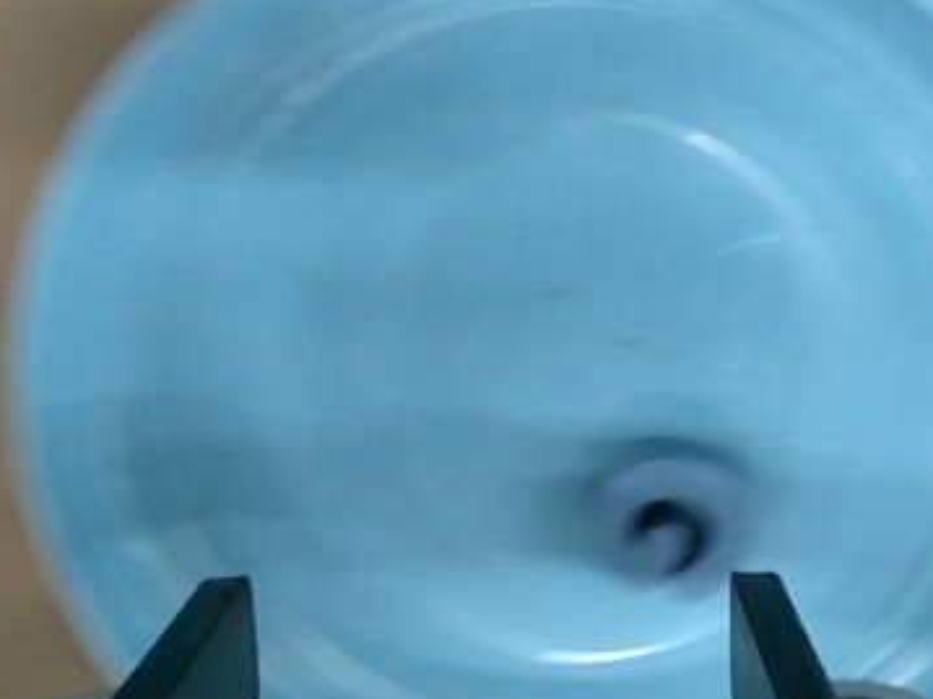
Q: in the end effector's frame, how should the end effector translate to align with the small blue letter near (661, 523)?
The horizontal and vertical correction to target the small blue letter near (661, 523) is 3.1 cm right and 0.2 cm up.
tcp to the small blue letter near (661, 523) along the approach axis, how far
Projected onto the approach axis, the distance from the fingertips to the small blue letter near (661, 523) comes to 3.1 cm.
